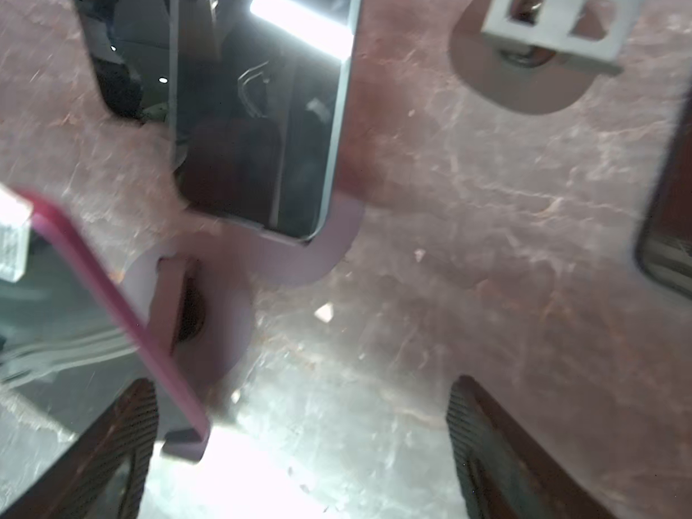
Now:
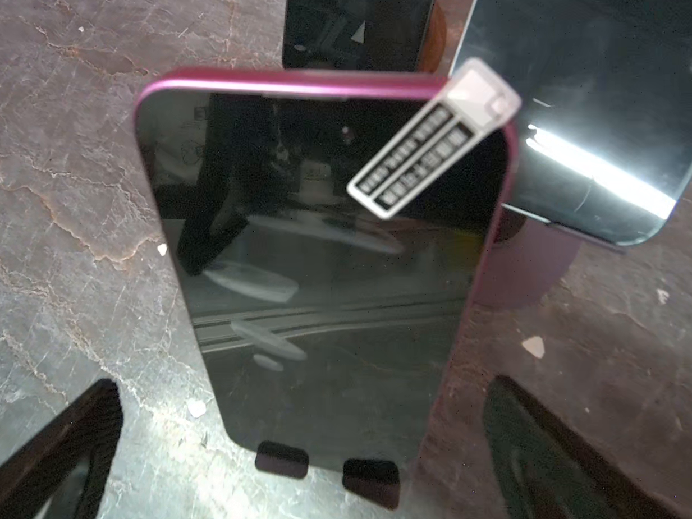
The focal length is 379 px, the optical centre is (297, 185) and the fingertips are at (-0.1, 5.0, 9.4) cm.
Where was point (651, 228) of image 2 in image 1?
[316, 224]
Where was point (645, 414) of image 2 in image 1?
[402, 352]
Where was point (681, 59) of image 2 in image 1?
[302, 100]
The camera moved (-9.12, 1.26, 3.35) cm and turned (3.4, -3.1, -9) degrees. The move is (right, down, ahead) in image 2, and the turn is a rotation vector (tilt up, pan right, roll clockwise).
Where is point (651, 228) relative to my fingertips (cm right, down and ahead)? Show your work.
Same point in image 1: (316, 224)
Lens distortion: small
Without the rotation = (316, 224) rotated by (-3.4, 3.1, 9) degrees = (329, 251)
Shift in x = 329 - 651 = -322 px
Pixels from centre = 329 - 297 = 32 px
Depth = (focal length · move right - pixels from centre · move ahead) / shift = (379 · (-9.12) - 32 · 3.35) / (-322) = (-3456.48 - 107.2) / (-322) = -3563.68 / (-322) = 11.1 cm
Right of the camera = (x - centre x) · depth / focal length = (651 - 297) · 11.1 / 379 = 10.4 cm
Down from the camera = (y - centre y) · depth / focal length = (228 - 185) · 11.1 / 379 = 1.3 cm
Offset = (right, down, depth) - fingertips = (10.4, 1.3, 11.1) - (-0.1, 5.0, 9.4) = (10.5, -3.7, 1.7) cm
Between the fingers? no
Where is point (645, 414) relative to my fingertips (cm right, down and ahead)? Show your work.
Same point in image 1: (402, 352)
Lens distortion: small
Without the rotation = (402, 352) rotated by (-3.4, 3.1, 9) degrees = (397, 399)
Shift in x = 397 - 645 = -248 px
Pixels from centre = 397 - 297 = 100 px
Depth = (focal length · move right - pixels from centre · move ahead) / shift = (379 · (-9.12) - 100 · 3.35) / (-248) = (-3456.48 - 335) / (-248) = -3791.48 / (-248) = 15.3 cm
Right of the camera ≈ 14.1 cm
Down from the camera ≈ 8.7 cm
Offset = (right, down, depth) - fingertips = (14.1, 8.7, 15.3) - (-0.1, 5.0, 9.4) = (14.2, 3.7, 5.9) cm
Between the fingers? no
